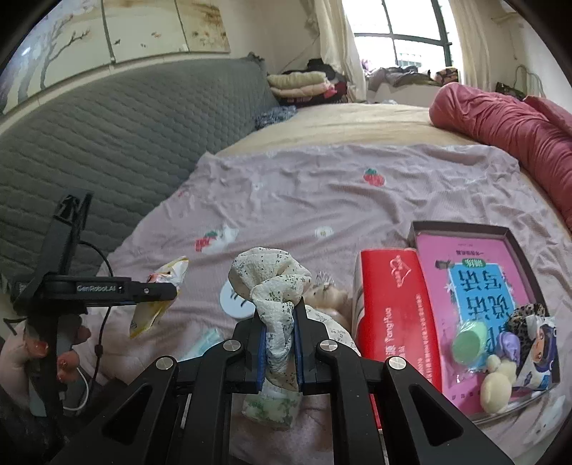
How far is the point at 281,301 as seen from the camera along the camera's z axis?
105 millimetres

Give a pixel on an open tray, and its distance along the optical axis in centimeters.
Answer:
[460, 226], 28.7 centimeters

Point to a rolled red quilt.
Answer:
(500,125)

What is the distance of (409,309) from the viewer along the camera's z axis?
16.2 centimetres

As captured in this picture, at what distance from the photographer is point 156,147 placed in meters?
0.67

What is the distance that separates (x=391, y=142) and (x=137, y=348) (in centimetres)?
92.6

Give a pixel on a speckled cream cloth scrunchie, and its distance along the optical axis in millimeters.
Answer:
(275, 286), 108 millimeters

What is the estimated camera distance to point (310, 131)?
3.010ft

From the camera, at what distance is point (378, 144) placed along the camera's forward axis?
0.67 metres

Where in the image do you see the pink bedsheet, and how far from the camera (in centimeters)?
[358,200], 44.0 centimeters

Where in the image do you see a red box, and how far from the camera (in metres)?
(396, 307), 0.166 metres

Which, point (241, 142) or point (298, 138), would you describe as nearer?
point (298, 138)

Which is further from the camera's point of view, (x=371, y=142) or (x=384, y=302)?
(x=371, y=142)

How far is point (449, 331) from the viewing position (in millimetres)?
196

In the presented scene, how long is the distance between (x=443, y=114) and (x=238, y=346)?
1213 mm

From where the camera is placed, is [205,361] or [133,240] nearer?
[205,361]

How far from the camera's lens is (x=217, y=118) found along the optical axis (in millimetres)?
977

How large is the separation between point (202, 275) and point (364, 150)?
56.8 centimetres

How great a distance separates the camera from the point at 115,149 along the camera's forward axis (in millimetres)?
520

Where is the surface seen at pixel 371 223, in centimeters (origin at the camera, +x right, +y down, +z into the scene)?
(16.3, -4.0, 38.1)

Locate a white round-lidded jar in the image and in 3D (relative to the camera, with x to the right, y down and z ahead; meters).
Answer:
(233, 304), at (-0.046, 0.057, 0.202)

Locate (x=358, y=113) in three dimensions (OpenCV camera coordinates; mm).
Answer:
(470, -811, 1140)

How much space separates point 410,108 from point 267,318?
67.82 inches
